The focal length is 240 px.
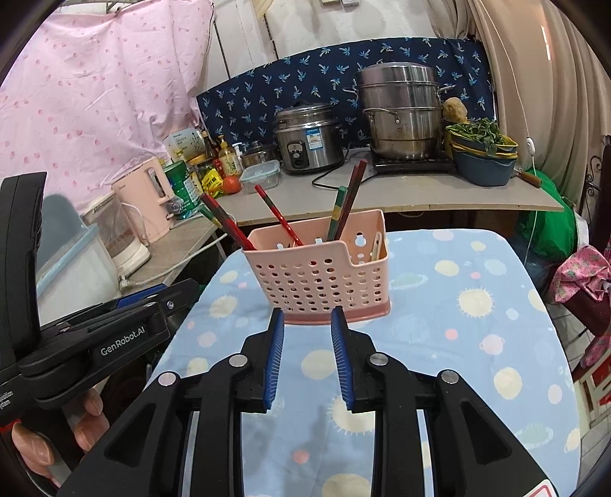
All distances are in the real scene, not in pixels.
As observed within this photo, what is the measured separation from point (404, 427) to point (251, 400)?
0.047m

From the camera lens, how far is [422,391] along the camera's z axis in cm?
6.4

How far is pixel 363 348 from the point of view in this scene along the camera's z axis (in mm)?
86

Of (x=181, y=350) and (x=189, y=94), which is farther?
(x=189, y=94)

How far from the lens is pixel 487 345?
236 millimetres

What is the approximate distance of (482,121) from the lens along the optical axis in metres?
0.431

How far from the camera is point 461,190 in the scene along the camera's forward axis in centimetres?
53.9

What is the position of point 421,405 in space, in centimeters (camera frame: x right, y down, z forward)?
(3.9, 5.1, 6.2)

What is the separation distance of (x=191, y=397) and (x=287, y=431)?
233 millimetres

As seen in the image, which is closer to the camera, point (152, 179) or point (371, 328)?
point (371, 328)

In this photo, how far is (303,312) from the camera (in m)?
0.351

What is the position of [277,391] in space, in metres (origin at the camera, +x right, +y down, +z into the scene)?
(-0.039, 0.179, 0.277)

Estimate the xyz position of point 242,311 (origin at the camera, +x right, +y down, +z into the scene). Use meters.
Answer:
(-0.120, 0.100, 0.420)

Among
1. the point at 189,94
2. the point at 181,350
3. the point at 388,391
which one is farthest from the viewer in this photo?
the point at 189,94

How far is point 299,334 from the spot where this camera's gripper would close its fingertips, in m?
0.235

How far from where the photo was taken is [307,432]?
0.223 metres

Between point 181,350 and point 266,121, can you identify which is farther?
point 266,121

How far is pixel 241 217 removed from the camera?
26.57 inches

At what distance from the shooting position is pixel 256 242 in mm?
341

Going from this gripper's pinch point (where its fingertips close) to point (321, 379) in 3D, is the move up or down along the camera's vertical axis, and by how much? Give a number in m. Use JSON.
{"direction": "down", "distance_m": 0.123}

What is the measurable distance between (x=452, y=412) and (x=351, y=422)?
0.227 meters

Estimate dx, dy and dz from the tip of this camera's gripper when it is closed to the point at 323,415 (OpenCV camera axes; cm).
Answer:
(1.8, 15.3, 10.8)

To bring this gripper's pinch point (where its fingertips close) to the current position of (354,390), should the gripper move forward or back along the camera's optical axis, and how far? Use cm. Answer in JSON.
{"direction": "back", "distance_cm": 6.3}

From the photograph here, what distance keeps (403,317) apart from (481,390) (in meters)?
0.163

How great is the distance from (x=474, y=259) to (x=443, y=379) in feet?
1.348

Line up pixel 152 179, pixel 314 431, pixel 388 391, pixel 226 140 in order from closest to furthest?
pixel 388 391 → pixel 314 431 → pixel 152 179 → pixel 226 140

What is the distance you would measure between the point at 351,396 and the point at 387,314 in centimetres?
29.3
